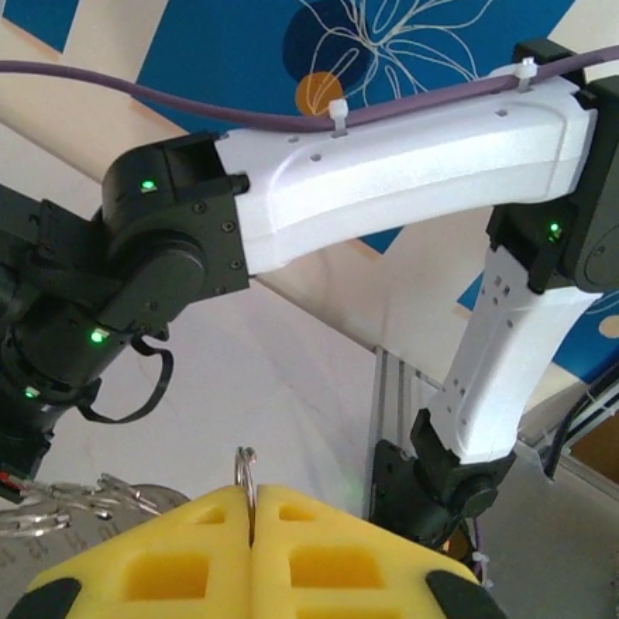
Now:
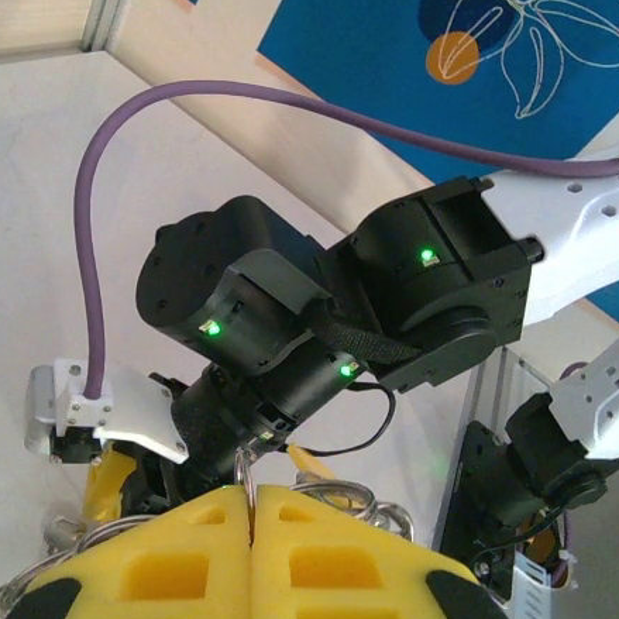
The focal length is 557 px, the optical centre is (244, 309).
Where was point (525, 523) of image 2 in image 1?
[438, 534]
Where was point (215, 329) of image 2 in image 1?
moved
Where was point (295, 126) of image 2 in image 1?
hidden
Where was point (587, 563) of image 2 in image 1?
[498, 559]
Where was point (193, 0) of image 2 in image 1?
[59, 49]
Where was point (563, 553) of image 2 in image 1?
[476, 555]
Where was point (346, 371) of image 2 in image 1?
moved
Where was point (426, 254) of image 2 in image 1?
moved
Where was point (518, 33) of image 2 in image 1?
[375, 71]
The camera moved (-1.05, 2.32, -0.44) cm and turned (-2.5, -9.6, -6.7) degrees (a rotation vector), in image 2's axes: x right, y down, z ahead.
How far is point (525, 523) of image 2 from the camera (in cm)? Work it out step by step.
Same point in image 1: (438, 534)
Lens distortion: small
With the camera's turn undone = (438, 534) rotated by (2.5, 9.6, 6.7) degrees = (517, 549)
Disparity in y = 549 - 523 = 26 px
Pixels from centre = 549 - 309 = 240 px
Depth = (focal length · move down - pixels from centre · move ahead) / disparity = (557 · 2.32 - 240 · (-0.44)) / 26 = (1292.24 - (-105.6)) / 26 = 1397.84 / 26 = 53.8 cm
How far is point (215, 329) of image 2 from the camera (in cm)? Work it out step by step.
Same point in image 1: it moved, so can't triangulate
Estimated depth ≈ 23.2 cm
